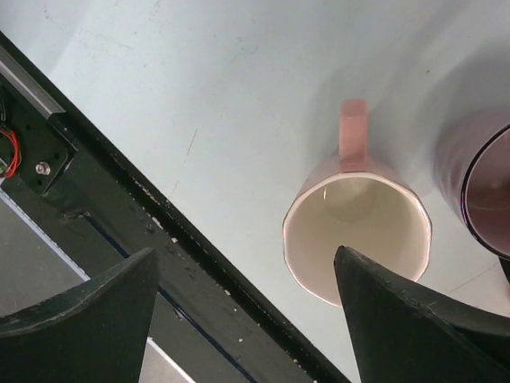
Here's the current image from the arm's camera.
Q: Turning the photo upside down by spinning it 180 degrees, on which side would the handle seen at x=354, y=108 appear, right or left?
1: left
2: right
A: 1
Q: First claim: the handle is not nearer the camera than the mug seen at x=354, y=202. Second claim: the mug is not nearer the camera than the handle. Which is accurate, the second claim or the first claim?
1: the second claim
2: the first claim
A: 1
Q: Say the handle is blown rightward. Does it drift toward the middle or the edge of the image?
1: the middle
2: the edge
A: 2
Q: Say someone nudges the mug straight away from the middle of the picture. Would it slide left or right?
1: right
2: left
A: 1
